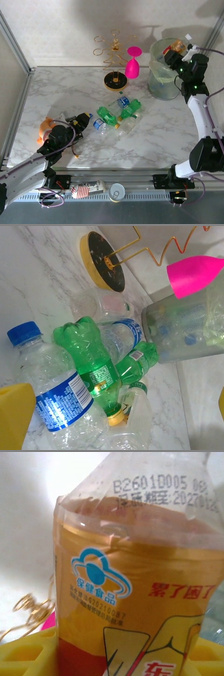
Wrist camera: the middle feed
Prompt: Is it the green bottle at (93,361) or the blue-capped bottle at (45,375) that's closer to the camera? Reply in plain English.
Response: For the green bottle at (93,361) versus the blue-capped bottle at (45,375), closer to the camera is the blue-capped bottle.

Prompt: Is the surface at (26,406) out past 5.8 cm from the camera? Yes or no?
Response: yes

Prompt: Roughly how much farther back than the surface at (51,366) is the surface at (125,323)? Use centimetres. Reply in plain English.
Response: Taking the surface at (51,366) as the reference, the surface at (125,323) is farther away by 16.1 cm.

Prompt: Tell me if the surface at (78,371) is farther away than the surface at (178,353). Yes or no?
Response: no

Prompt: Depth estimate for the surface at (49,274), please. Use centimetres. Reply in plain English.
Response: The surface at (49,274) is at a depth of 29.5 cm.

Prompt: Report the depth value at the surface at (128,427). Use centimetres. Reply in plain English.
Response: Along the camera's viewing axis, the surface at (128,427) is 26.6 cm out.

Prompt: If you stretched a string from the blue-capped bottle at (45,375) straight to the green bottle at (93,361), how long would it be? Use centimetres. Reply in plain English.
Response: Between the blue-capped bottle at (45,375) and the green bottle at (93,361), the distance is 6.9 cm.

